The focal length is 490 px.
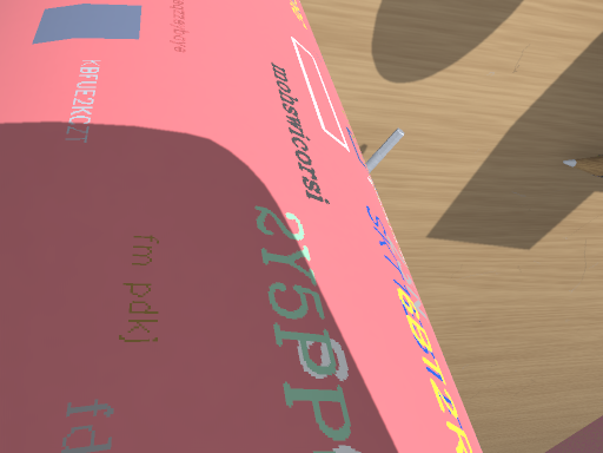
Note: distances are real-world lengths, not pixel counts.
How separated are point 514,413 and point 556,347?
12.4 centimetres

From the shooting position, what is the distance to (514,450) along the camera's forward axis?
0.53 m

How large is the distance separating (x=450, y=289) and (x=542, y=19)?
14.4 centimetres

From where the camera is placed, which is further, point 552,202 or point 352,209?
point 552,202

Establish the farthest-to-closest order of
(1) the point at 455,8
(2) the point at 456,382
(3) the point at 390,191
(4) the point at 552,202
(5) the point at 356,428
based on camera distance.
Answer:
(2) the point at 456,382, (4) the point at 552,202, (3) the point at 390,191, (1) the point at 455,8, (5) the point at 356,428

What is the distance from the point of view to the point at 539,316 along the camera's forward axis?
11.77 inches

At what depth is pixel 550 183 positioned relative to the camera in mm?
207

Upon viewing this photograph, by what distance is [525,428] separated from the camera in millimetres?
475

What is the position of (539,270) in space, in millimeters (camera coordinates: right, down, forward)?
(125, 23, 258)

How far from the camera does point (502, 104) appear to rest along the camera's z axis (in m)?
0.17

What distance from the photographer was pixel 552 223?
22.9 cm

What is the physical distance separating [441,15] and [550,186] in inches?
4.06

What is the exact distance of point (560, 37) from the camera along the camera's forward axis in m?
0.15

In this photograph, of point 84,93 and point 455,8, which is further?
point 455,8

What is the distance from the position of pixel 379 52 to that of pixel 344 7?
0.02 metres

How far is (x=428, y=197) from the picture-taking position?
19.9 centimetres

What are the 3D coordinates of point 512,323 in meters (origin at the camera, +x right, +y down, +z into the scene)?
(0.128, 0.059, 0.300)
